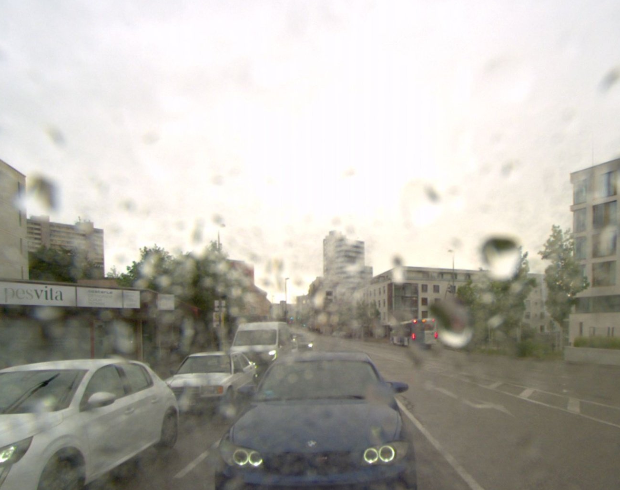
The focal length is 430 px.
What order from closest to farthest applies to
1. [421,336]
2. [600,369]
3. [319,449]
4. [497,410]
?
[319,449] < [497,410] < [600,369] < [421,336]

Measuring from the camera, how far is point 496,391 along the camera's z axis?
11.9 meters

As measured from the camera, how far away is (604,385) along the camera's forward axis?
12.3 m

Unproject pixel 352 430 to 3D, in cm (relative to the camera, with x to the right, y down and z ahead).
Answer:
(39, 163, 358)

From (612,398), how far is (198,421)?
10.0 m

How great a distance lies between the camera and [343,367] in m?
5.07

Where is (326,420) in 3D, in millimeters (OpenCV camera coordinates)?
(156, 1646, 3857)

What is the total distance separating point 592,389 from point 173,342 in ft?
99.5

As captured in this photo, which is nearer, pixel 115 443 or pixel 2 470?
pixel 2 470

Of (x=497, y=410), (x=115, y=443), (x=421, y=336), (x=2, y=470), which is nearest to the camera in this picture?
(x=2, y=470)

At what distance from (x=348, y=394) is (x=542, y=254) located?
22.5m

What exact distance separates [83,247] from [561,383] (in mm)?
80584

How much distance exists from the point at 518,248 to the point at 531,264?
1540 mm

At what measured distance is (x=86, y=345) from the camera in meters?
19.7

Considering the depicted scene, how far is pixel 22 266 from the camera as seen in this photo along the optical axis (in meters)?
45.1

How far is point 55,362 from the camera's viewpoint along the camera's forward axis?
1863 cm

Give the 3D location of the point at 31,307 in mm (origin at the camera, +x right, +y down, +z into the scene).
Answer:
(-10563, 2499, 17323)

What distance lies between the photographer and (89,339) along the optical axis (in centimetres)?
1988

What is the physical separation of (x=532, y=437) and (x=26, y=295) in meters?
18.0

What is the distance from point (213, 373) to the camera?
12224 mm

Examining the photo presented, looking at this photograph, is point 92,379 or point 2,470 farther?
point 92,379

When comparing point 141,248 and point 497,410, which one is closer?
point 497,410

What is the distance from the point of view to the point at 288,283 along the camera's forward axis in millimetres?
65733
